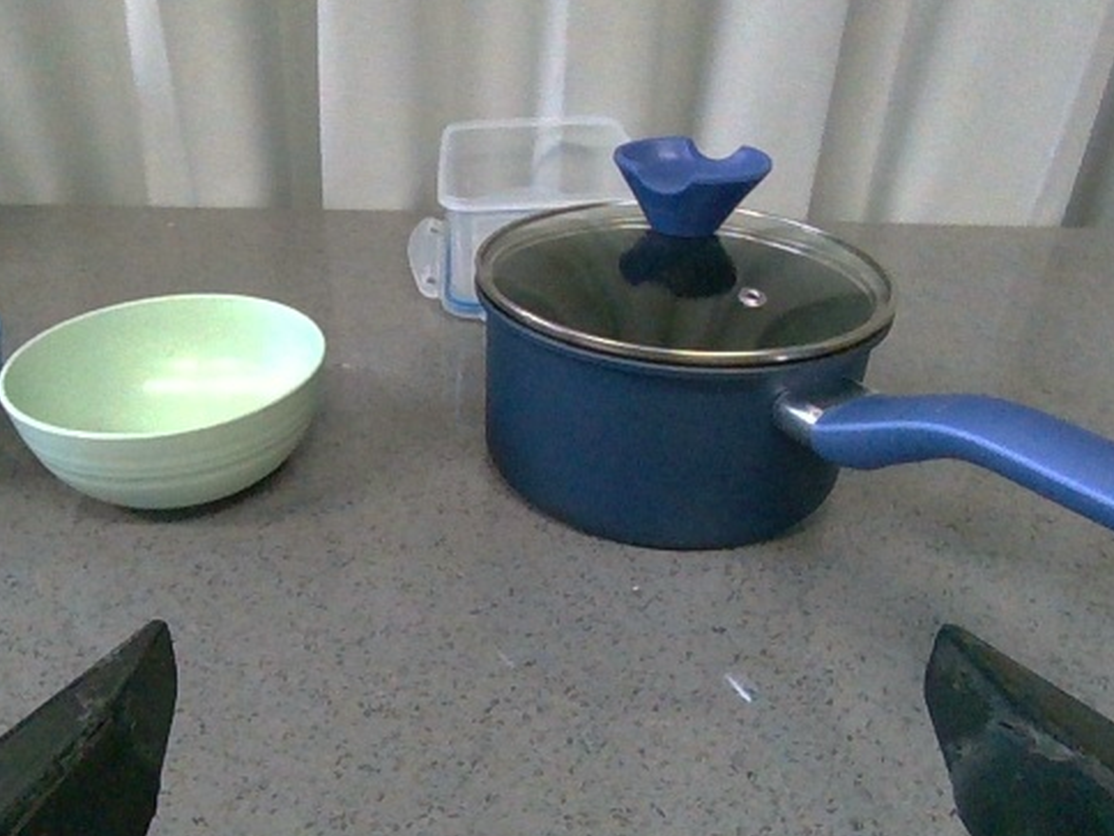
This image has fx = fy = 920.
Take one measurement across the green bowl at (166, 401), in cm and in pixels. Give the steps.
True span ~ 12.4 cm
Edge pixels: (1, 401), (316, 401)
Span in pixels = 316 - 1 = 315 px
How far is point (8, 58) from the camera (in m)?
0.69
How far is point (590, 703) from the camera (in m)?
0.29
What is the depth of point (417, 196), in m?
0.74
